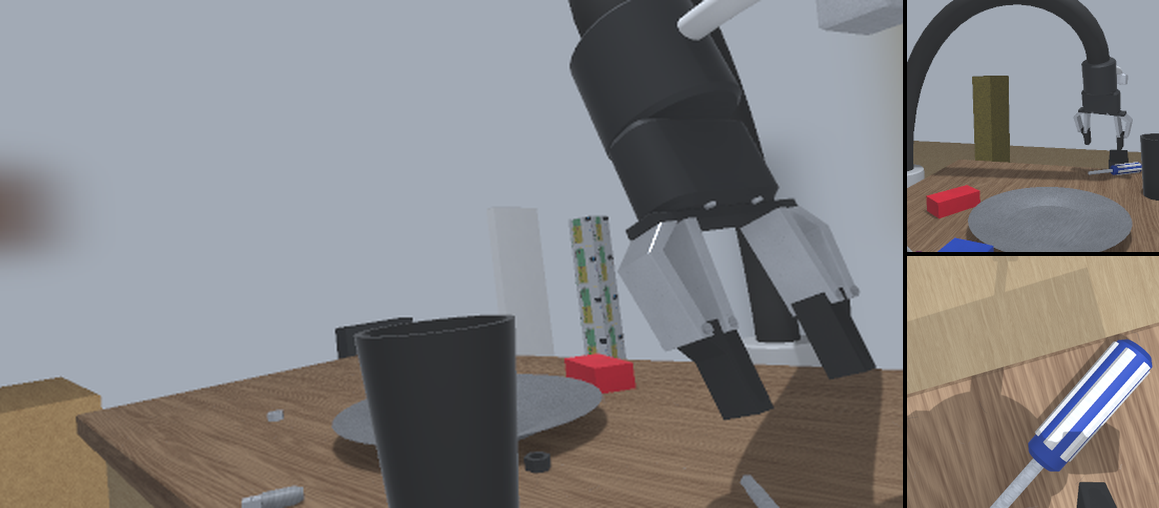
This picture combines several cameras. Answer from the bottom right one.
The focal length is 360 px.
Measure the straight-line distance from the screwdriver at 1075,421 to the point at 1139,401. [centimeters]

4.5 cm

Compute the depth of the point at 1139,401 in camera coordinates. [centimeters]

20.4 cm

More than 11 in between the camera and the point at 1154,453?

no

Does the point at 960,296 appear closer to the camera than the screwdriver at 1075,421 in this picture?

no

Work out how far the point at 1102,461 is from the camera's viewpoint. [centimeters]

20.6 cm

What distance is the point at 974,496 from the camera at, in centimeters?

20.6 cm

